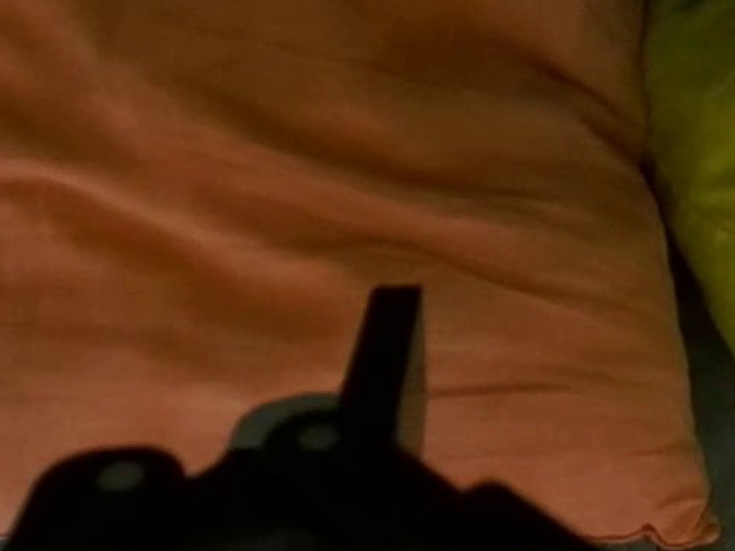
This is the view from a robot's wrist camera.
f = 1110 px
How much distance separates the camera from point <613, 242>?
about 49.0 centimeters

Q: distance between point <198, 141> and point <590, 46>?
about 19.1 centimeters

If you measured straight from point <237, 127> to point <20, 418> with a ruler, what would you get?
about 14.5 centimeters

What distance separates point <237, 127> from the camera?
about 45.6 centimeters

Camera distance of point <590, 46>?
about 51.5 centimeters

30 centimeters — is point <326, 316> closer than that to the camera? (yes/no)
no

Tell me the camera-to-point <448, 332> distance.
about 45.4 centimeters

